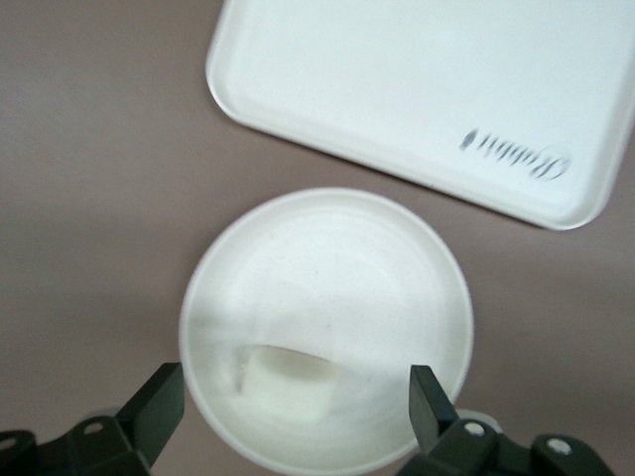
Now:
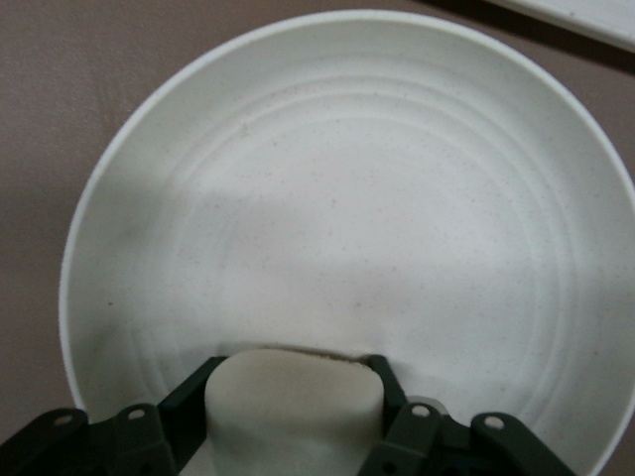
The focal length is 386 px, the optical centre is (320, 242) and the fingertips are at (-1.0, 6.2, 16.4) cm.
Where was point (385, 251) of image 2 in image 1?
[343, 297]
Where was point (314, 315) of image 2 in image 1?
[305, 331]
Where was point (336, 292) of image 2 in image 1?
[317, 319]
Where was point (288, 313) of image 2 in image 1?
[291, 330]
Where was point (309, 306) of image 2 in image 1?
[302, 326]
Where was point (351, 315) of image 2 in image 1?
[325, 332]
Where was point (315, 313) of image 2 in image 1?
[305, 330]
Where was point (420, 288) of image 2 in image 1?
[361, 317]
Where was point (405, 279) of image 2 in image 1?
[353, 312]
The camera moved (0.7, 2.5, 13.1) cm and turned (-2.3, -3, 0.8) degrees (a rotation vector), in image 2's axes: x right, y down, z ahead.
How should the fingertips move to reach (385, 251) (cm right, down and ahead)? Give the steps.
In image 1: (343, 297)
Lens distortion: small
With the camera's turn undone = (343, 297) rotated by (2.3, 3, -0.8) degrees = (364, 281)
Shift in y = 281 − 251 = 30 px
Pixels from centre = 281 − 242 = 39 px
Depth = (focal length × move down − pixels from centre × move ahead) ÷ shift = (386 × 2.5 − 39 × 13.1) ÷ 30 = (965 − 510.9) ÷ 30 = 454.1 ÷ 30 = 15.1 cm
Right of the camera = (x − centre x) × depth ÷ focal length = (385 − 320) × 15.1 ÷ 386 = 2.5 cm
Down from the camera = (y − centre y) × depth ÷ focal length = (251 − 242) × 15.1 ÷ 386 = 0.4 cm
From the fingertips = (right, down, depth) − fingertips = (2.5, 0.4, 15.1) − (-1.0, 6.2, 16.4) = (3.5, -5.8, -1.3) cm
If I closed now, would that point be between the fingertips? no
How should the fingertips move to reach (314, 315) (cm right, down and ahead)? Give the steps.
In image 1: (305, 331)
Lens distortion: small, but the point shifts too little to triangulate reliably
Depth by eye ≈ 14.5 cm
Right of the camera = (x − centre x) × depth ÷ focal length = (314 − 320) × 14.5 ÷ 386 = -0.2 cm
Down from the camera = (y − centre y) × depth ÷ focal length = (315 − 242) × 14.5 ÷ 386 = 2.7 cm
From the fingertips = (right, down, depth) − fingertips = (-0.2, 2.7, 14.5) − (-1.0, 6.2, 16.4) = (0.8, -3.5, -1.9) cm
If I closed now, would that point be between the fingertips? no
